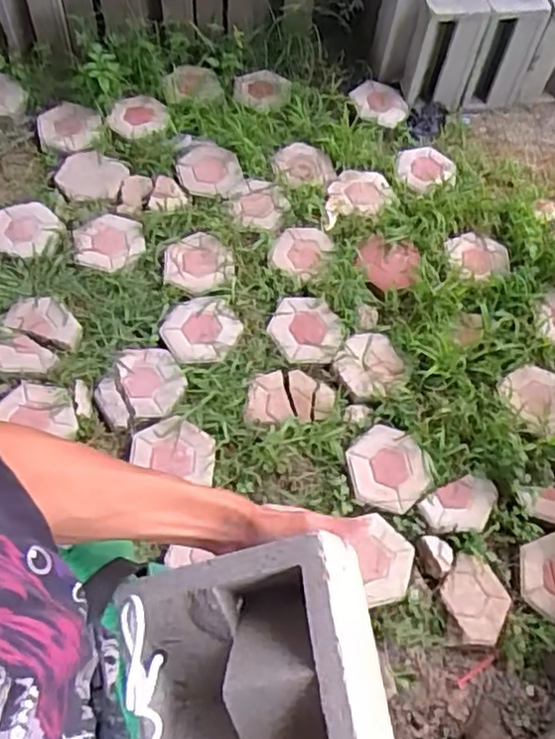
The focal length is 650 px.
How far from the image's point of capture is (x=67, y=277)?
1.699 m

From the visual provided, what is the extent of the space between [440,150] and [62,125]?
3.763ft

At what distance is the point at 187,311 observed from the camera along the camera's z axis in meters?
1.683

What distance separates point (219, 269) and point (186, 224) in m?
0.173

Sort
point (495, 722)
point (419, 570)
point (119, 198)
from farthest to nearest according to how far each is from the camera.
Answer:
point (119, 198)
point (419, 570)
point (495, 722)

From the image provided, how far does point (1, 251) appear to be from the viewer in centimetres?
171.6

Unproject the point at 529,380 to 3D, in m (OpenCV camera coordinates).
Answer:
(0.645, 0.027, 1.636)

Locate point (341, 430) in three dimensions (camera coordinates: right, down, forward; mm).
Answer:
(156, 146, 1588)

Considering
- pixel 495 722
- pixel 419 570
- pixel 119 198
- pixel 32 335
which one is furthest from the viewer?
pixel 119 198

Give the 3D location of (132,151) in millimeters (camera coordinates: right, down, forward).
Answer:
(-418, -630, 1844)

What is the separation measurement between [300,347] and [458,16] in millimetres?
1086

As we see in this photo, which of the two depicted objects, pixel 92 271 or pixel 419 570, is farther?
pixel 92 271

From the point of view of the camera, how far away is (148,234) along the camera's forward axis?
176.1 centimetres

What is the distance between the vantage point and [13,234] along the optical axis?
173.6 cm

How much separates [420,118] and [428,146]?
0.323ft

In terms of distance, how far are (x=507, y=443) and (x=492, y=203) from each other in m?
0.756

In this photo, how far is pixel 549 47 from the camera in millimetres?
1965

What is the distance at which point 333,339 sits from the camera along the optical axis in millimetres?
1691

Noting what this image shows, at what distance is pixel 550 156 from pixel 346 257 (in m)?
0.877

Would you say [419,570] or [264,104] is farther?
[264,104]

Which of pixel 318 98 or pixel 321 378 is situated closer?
pixel 321 378

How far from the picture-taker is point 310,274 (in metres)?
1.747

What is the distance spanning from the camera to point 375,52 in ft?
6.381
